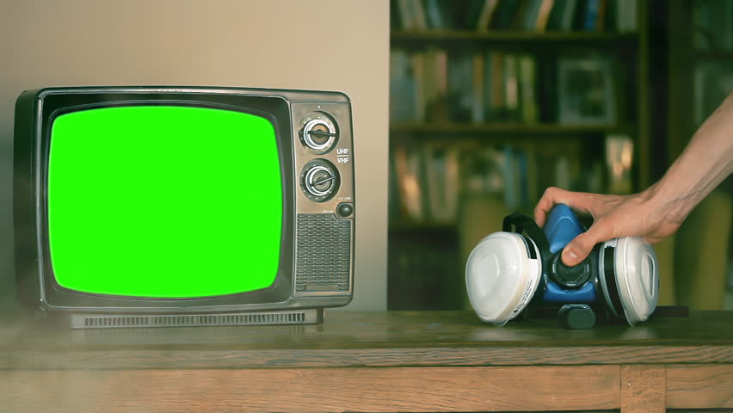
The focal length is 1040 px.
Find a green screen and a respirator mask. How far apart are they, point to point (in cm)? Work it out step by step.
Green screen: at (163, 200), depth ≈ 109.2 cm
Respirator mask: at (558, 285), depth ≈ 110.4 cm
Difference across the image ≈ 42.5 cm
Depth difference = 110.4 - 109.2 = 1.2 cm
Distance = sqrt(difference across the image^2 + depth difference^2) = sqrt(42.5^2 + 1.2^2) = 42.5 cm
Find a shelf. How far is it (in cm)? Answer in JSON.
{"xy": [512, 35], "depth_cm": 256.2}
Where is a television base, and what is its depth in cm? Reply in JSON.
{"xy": [199, 318], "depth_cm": 110.1}
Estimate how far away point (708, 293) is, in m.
1.783
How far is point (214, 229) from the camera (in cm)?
110.4
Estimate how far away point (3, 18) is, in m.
1.332
